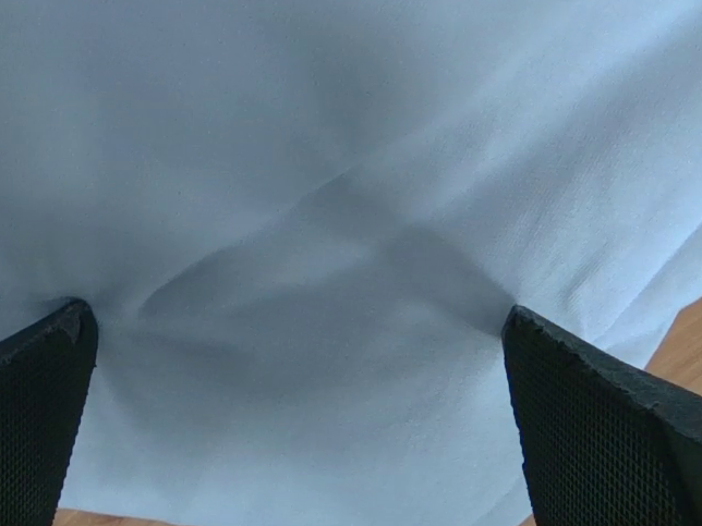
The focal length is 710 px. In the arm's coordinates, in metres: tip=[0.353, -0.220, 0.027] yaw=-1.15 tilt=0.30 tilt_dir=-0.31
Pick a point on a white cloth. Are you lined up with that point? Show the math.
White cloth: at (247, 75)
Spot straight below the gripper: (296, 318)
Offset right in the picture: about -0.007 m
Offset up in the picture: about 0.053 m
Picture right, in the arm's axes = (cos(yaw), sin(yaw)) = (cos(-1.15), sin(-1.15)) = (0.408, -0.913)
Picture up, in the arm's axes = (-sin(yaw), cos(yaw)) = (0.913, 0.408)
Move = offset right * picture right + offset up * picture up = -0.007 * (0.408, -0.913) + 0.053 * (0.913, 0.408) = (0.046, 0.028) m
New position = tip + move = (0.353, -0.220) + (0.046, 0.028) = (0.399, -0.192) m
Distance to move = sqrt(0.046^2 + 0.028^2) = 0.054 m
Lined up (within 0.02 m)? 0.054 >= 0.02, so no
